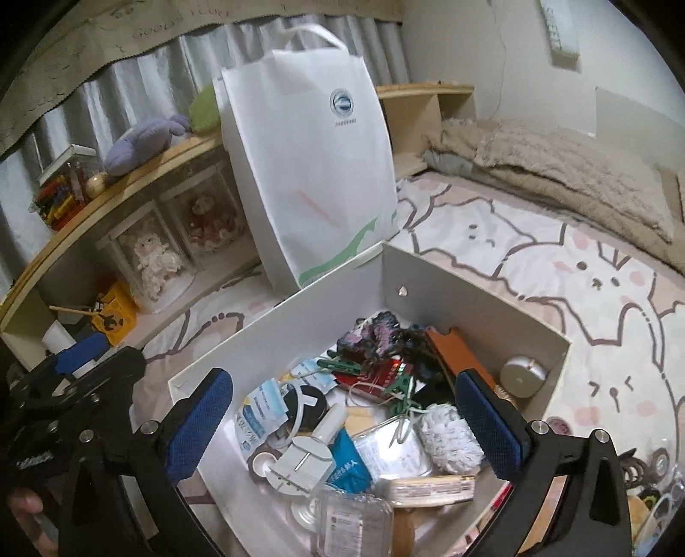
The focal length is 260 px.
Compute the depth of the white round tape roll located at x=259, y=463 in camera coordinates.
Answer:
approx. 9 inches
